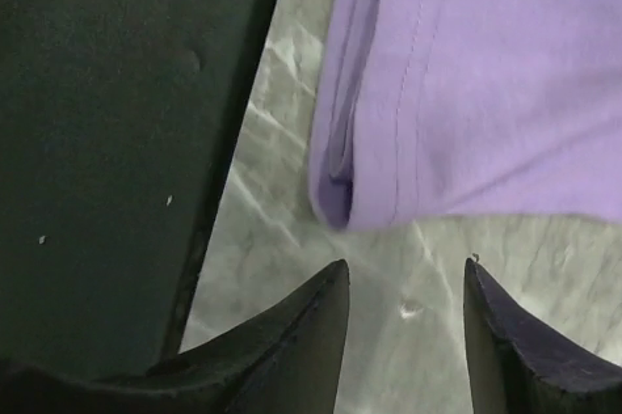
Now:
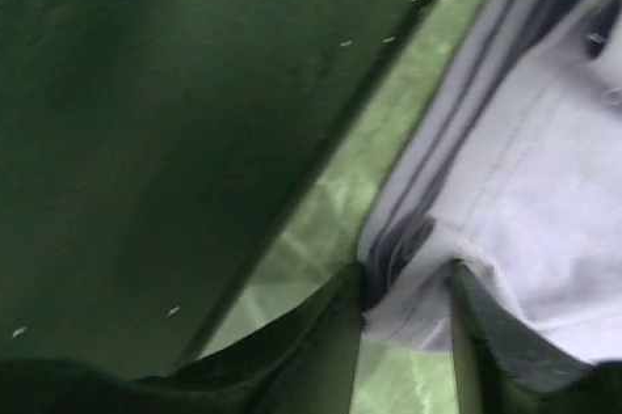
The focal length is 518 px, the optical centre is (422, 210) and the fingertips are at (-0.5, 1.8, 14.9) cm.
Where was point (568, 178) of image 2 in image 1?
out of view
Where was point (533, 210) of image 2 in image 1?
[480, 36]
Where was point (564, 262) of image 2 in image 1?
[529, 87]
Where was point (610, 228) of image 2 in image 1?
[571, 42]
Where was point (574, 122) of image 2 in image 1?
out of view
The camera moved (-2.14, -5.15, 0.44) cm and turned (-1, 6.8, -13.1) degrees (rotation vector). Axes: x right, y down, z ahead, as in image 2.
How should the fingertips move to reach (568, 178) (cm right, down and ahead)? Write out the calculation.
Same point in image 1: out of view, so can't triangulate
Depth by eye: about 14.9 cm
Right of the camera = (x - centre x) * depth / focal length = (568 - 422) * 14.9 / 518 = 4.2 cm
Down from the camera = (y - centre y) * depth / focal length = (178 - 210) * 14.9 / 518 = -0.9 cm
Offset = (right, down, depth) - fingertips = (4.2, -0.9, 14.9) - (-0.5, 1.8, 14.9) = (4.7, -2.7, 0.0) cm
Between the fingers? no
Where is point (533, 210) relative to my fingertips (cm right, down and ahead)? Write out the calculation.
Same point in image 1: (480, 36)
Lens distortion: small
With the camera's turn undone = (480, 36) rotated by (1, -6.8, 13.1) degrees = (458, 39)
Parallax in y = 39 - 210 = -171 px
Pixels from centre = 39 - 210 = -171 px
Depth = (focal length * move down - pixels from centre * move ahead) / parallax = (518 * (-5.15) - (-171) * 0.44) / (-171) = (-2667.7 - (-75.24)) / (-171) = -2592.46 / (-171) = 15.2 cm
Right of the camera = (x - centre x) * depth / focal length = (533 - 422) * 15.2 / 518 = 3.3 cm
Down from the camera = (y - centre y) * depth / focal length = (210 - 210) * 15.2 / 518 = 0.0 cm
Offset = (right, down, depth) - fingertips = (3.3, 0.0, 15.2) - (-0.5, 1.8, 14.9) = (3.8, -1.8, 0.3) cm
Between the fingers? no
